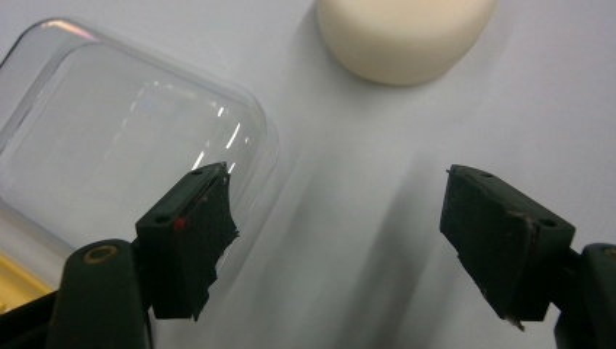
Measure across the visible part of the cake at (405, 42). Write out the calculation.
Physical span ~ 5.4 cm
Opposite edges: (326, 42), (474, 42)
Apparent span = 474 - 326 = 148 px
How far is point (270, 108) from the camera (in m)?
0.14
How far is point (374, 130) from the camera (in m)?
0.14
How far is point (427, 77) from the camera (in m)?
0.13
